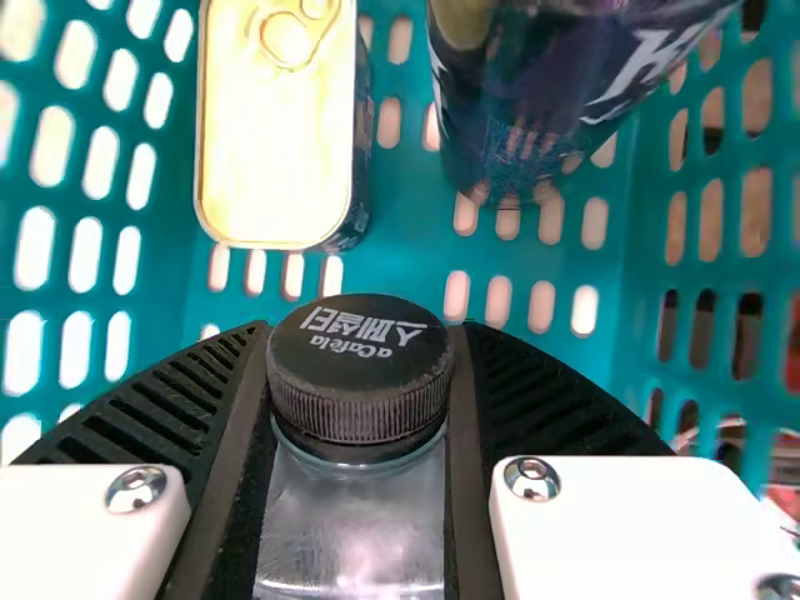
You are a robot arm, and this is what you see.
**How wide does the black cap measure? Round it.**
4 cm

**how far is it the black cap at (359, 363) to the metal-topped can at (281, 184)
Round it.**
9 cm

**Tell me how far into the scene the black cap sits, measured from the camera. Round it.**
10 cm

**depth of the metal-topped can at (281, 184)
Round it.**
17 cm

